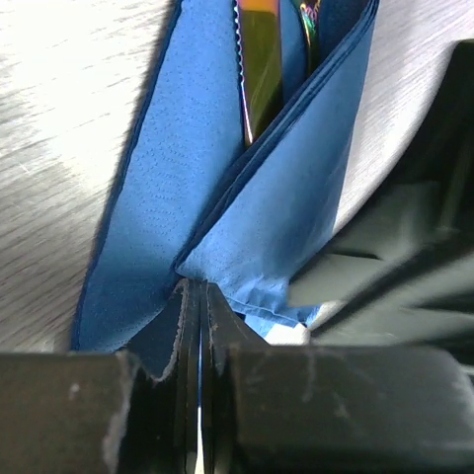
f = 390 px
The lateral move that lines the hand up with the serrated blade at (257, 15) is 1.9 centimetres right.
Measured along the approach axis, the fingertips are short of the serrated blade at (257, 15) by 4.2 centimetres.
